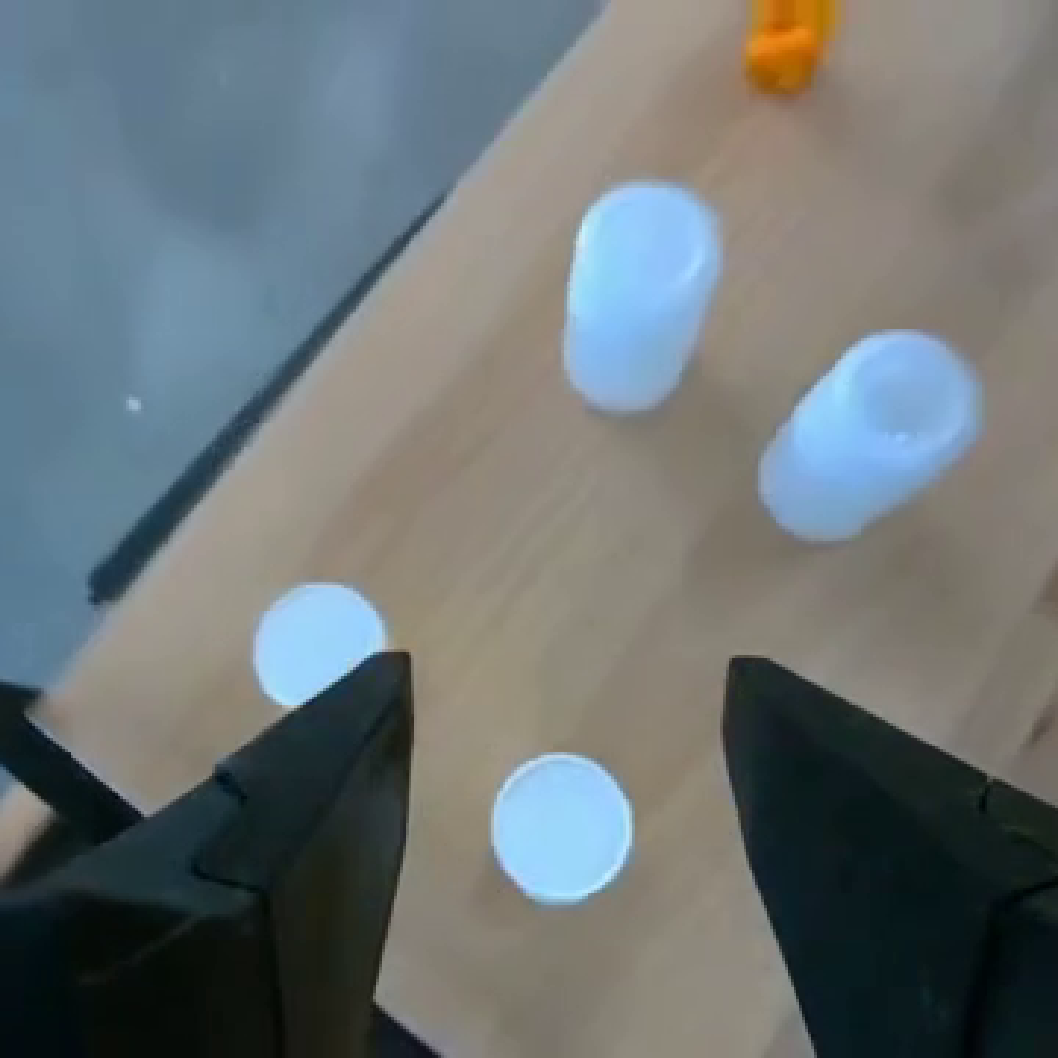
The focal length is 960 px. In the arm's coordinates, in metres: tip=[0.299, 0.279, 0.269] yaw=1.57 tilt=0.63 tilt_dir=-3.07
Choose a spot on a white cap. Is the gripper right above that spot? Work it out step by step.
White cap: pixel (562, 806)
Spot straight below the gripper: (573, 745)
Error right in the picture ≈ -0.002 m
Error up in the picture ≈ -0.011 m
Picture right, in the arm's axes = (cos(yaw), sin(yaw)) = (cos(1.57), sin(1.57)) = (0.001, 1.000)
Picture up, in the arm's axes = (-sin(yaw), cos(yaw)) = (-1.000, 0.001)
Move = error right * picture right + error up * picture up = -0.002 * (0.001, 1.000) + (-0.011) * (-1.000, 0.001) = (0.011, -0.002) m
Target = tip + move = (0.299, 0.279) + (0.011, -0.002) = (0.310, 0.277) m
Length of the move = sqrt(0.011^2 + (-0.002)^2) = 0.011 m
Lined up (within 0.02 m)? 0.011 < 0.02, so yes
